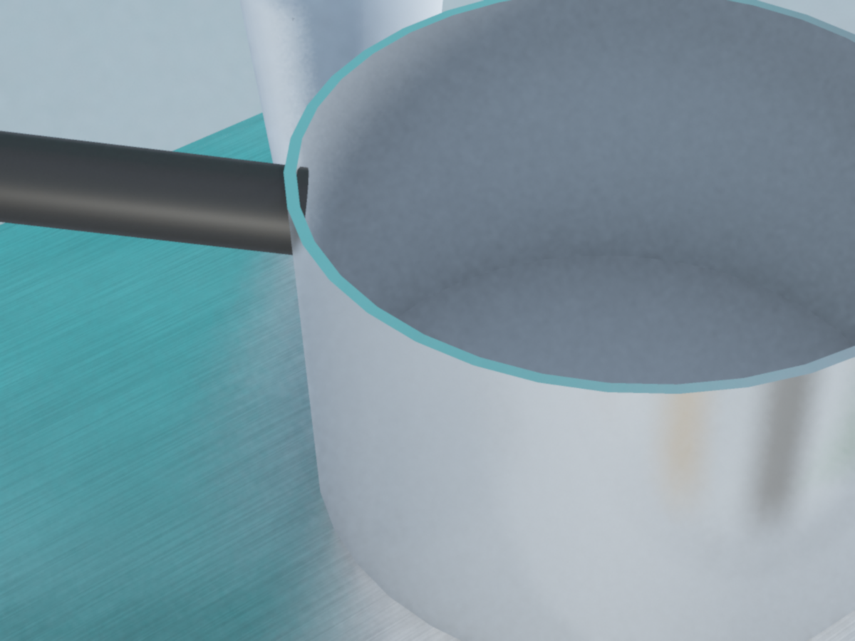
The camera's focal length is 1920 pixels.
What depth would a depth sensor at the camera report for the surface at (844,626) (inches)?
roughly 18.8 inches
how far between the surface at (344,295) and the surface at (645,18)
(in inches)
roughly 6.0 inches
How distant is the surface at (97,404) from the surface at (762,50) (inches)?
roughly 8.3 inches
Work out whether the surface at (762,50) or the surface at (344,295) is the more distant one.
the surface at (762,50)
